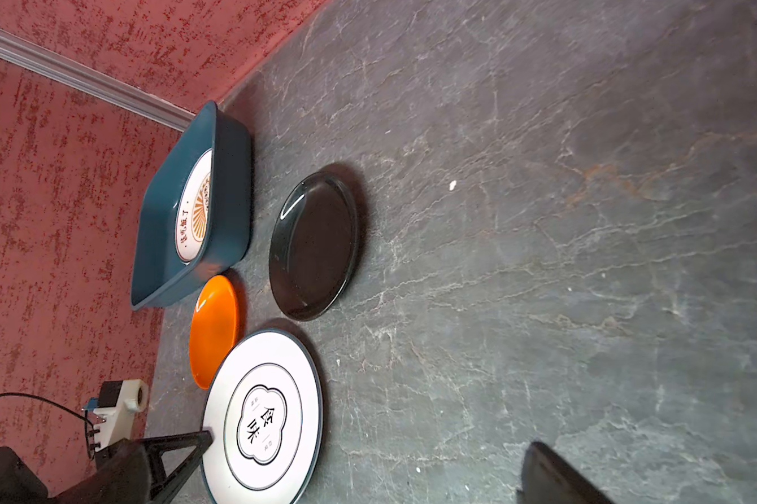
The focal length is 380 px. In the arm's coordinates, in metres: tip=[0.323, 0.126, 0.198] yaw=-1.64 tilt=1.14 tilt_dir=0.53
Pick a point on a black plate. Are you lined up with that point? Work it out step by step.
Black plate: pixel (317, 227)
Where the gripper would land if it went straight down: (587, 437)
Error right in the picture ≈ -0.217 m
Error up in the picture ≈ 0.190 m
Picture right, in the arm's axes = (cos(yaw), sin(yaw)) = (cos(-1.64), sin(-1.64)) = (-0.069, -0.998)
Picture up, in the arm's axes = (-sin(yaw), cos(yaw)) = (0.998, -0.069)
Move = error right × picture right + error up × picture up = -0.217 × (-0.069, -0.998) + 0.190 × (0.998, -0.069) = (0.205, 0.203) m
New position = tip + move = (0.323, 0.126) + (0.205, 0.203) = (0.528, 0.329) m
Distance to move = √(0.205² + 0.203²) = 0.289 m
Lined up (within 0.02 m)? 0.289 ≥ 0.02, so no
